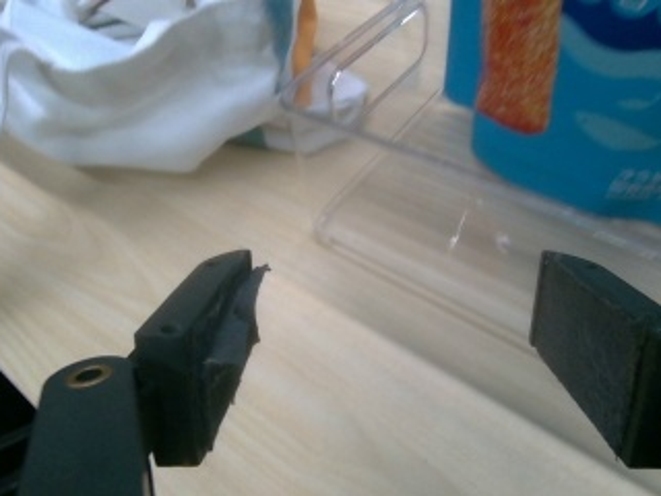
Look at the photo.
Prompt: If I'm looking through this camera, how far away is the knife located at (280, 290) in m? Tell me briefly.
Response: There isn't a knife in this view.

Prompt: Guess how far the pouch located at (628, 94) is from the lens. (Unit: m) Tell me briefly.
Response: Estimated at 0.156 m.

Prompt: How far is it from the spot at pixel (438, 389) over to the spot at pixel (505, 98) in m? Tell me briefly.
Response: The distance is about 0.131 m.

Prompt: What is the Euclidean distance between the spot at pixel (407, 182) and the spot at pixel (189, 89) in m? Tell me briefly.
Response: My estimate is 0.121 m.

